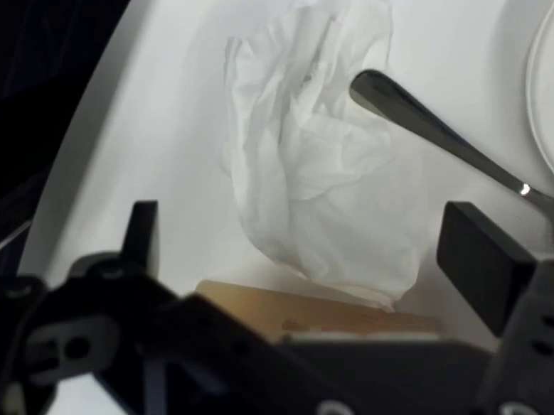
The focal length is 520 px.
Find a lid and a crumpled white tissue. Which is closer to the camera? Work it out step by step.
Lid: at (250, 305), depth ≈ 30.4 cm
Crumpled white tissue: at (325, 151), depth ≈ 24.4 cm
Comparison: 24.4 < 30.4
Closer: crumpled white tissue
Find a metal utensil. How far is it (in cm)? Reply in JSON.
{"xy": [441, 131], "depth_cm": 25.0}
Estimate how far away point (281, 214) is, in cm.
23.2
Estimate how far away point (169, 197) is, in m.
0.306
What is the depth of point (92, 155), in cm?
30.7
